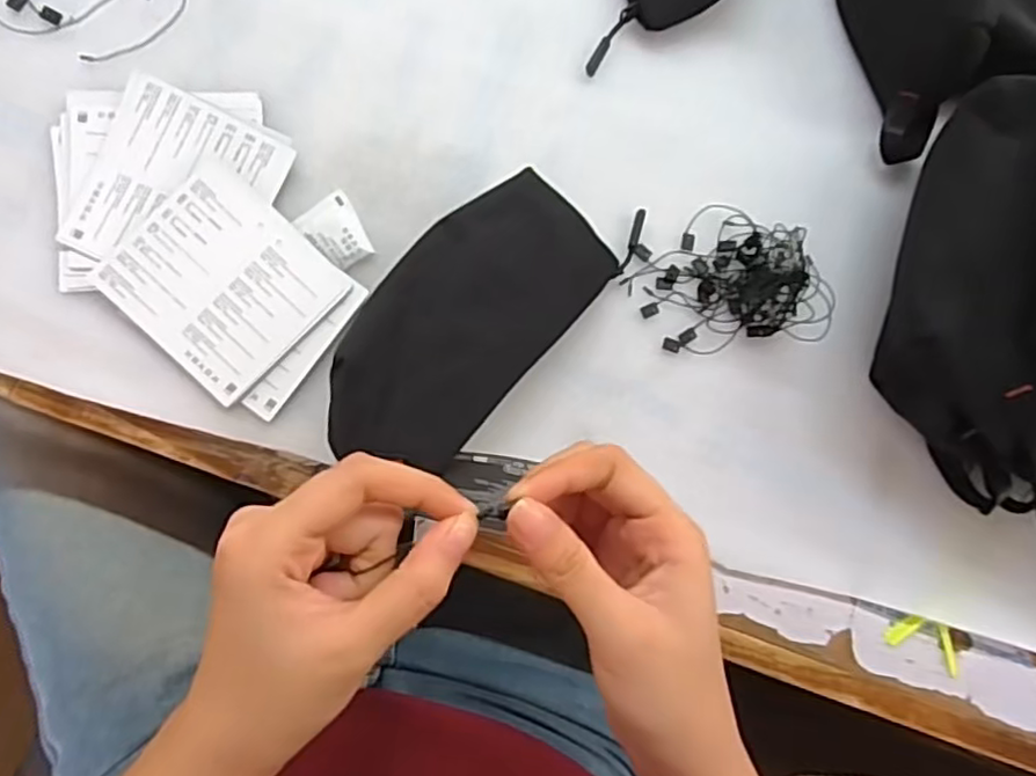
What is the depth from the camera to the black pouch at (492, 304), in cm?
37.3
